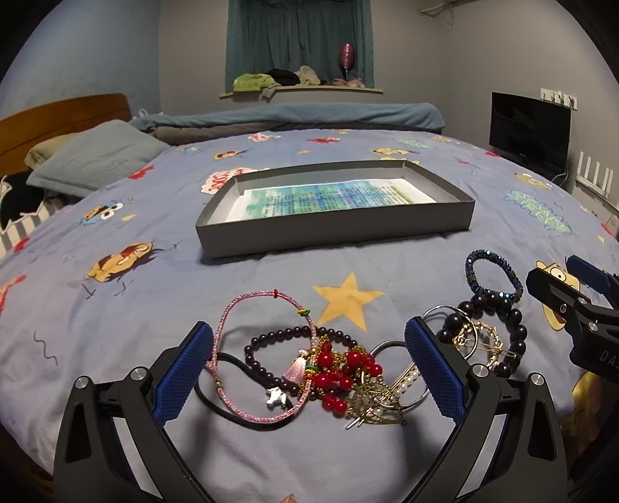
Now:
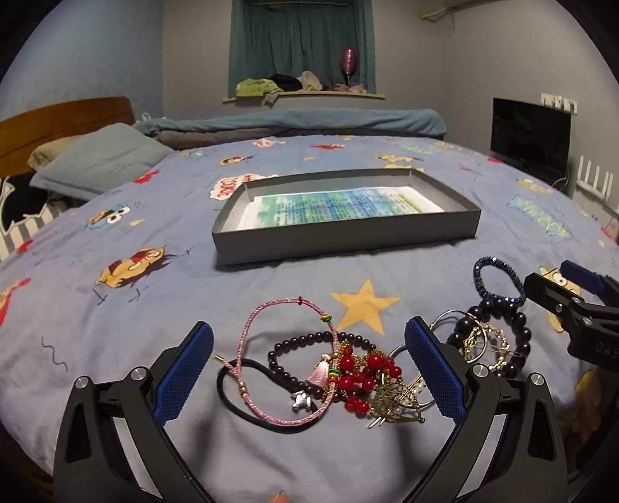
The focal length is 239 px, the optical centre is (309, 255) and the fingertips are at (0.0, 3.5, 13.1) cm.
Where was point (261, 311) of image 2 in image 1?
[237, 305]
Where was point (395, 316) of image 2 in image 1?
[379, 312]
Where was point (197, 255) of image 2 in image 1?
[184, 249]
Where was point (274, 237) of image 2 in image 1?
[260, 230]
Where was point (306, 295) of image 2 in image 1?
[284, 288]
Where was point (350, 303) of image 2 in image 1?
[332, 297]
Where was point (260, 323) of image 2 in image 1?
[238, 317]
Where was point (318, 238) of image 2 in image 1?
[304, 231]
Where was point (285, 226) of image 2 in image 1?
[272, 218]
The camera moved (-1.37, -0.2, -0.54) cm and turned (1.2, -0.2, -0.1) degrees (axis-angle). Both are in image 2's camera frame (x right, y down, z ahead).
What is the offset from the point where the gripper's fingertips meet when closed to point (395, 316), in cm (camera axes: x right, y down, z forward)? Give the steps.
Same point in image 1: (379, 312)
Lens distortion: too large to triangulate
Depth ≈ 16.4 cm
Right of the camera ≈ 6.3 cm
Down from the camera ≈ 4.5 cm
Offset = (right, down, depth) - fingertips = (6.3, 4.5, 16.4) - (0.0, 3.5, 13.1) = (6.3, 1.0, 3.3) cm
Between the fingers? no
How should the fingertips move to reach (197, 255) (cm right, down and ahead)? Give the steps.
Same point in image 1: (184, 249)
Lens distortion: too large to triangulate
Depth ≈ 24.5 cm
Right of the camera ≈ -12.5 cm
Down from the camera ≈ -0.1 cm
Offset = (right, down, depth) - fingertips = (-12.5, -0.1, 24.5) - (0.0, 3.5, 13.1) = (-12.5, -3.6, 11.4) cm
Between the fingers? no
